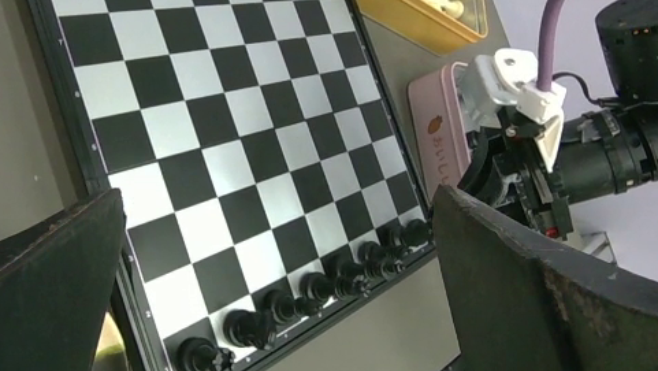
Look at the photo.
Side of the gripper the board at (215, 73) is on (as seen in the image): left
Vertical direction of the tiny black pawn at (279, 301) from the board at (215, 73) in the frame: down
